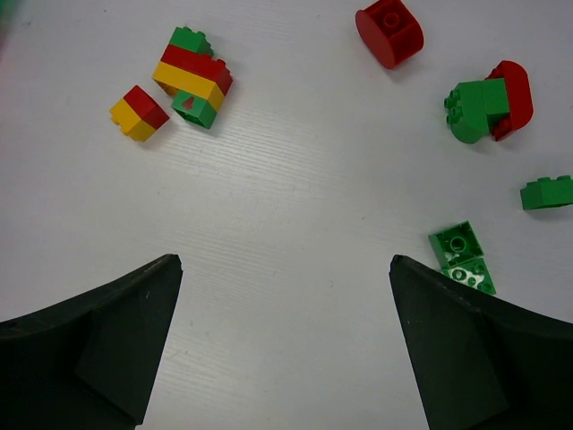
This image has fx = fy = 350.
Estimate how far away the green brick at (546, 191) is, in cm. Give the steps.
True size ≈ 2.5 cm
Edges: (545, 177), (548, 207)
Size in the image = √((548 - 545)² + (207 - 177)²) = 30 px
Depth = focal length · true size / size in the image = 350 · 2.5 / 30 = 29.2 cm
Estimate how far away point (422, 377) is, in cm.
11.5
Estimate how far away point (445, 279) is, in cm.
11.1
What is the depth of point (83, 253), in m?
0.358
